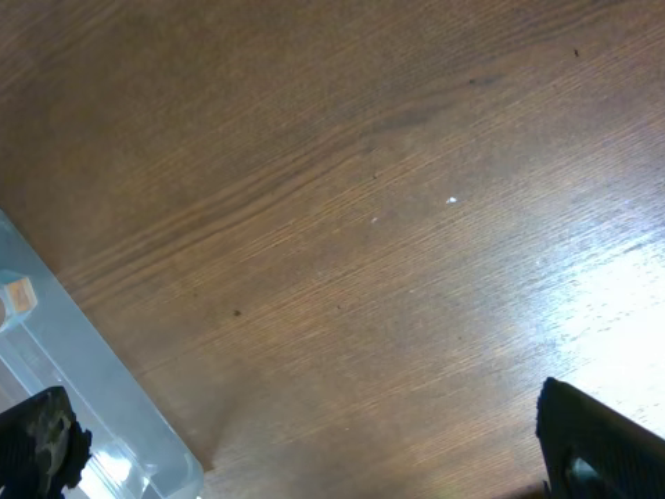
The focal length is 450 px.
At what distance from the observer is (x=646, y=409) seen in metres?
0.365

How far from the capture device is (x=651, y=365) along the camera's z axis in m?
0.358

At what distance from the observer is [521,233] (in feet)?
1.111

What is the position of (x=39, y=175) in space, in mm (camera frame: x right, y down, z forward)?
(-230, -58, 330)

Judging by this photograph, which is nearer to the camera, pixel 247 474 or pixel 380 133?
pixel 380 133

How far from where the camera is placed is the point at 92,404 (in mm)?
331

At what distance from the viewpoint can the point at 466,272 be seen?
1.131 feet

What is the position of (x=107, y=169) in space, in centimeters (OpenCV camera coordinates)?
(-17.3, -6.1, 33.0)

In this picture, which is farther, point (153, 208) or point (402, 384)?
point (402, 384)

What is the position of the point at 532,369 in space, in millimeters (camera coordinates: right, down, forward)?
(152, 92, 359)

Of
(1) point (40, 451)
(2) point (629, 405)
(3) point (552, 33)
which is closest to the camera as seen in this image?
(1) point (40, 451)

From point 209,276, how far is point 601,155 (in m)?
0.295

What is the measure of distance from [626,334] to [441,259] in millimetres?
148

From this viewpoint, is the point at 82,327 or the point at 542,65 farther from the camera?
the point at 82,327

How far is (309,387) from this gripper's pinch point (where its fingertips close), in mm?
279

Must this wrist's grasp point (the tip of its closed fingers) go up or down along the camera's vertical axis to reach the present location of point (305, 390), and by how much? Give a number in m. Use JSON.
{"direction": "down", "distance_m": 0.079}

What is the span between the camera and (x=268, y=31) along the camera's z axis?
0.311m

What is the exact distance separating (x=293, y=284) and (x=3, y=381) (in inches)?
10.72

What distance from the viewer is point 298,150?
327 mm

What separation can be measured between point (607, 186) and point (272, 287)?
0.821 ft

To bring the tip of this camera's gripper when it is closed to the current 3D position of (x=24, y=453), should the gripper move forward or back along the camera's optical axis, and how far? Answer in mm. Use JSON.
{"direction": "back", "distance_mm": 21}

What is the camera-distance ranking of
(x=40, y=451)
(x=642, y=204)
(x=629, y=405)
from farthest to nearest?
(x=629, y=405) → (x=642, y=204) → (x=40, y=451)

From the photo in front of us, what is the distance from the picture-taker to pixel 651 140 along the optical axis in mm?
327

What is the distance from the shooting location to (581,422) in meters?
0.085

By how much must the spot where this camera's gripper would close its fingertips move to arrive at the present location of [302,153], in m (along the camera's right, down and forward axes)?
(-0.013, -0.105, 0.233)

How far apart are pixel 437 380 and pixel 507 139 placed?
0.187 m

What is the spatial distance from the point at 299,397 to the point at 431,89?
25.4 cm
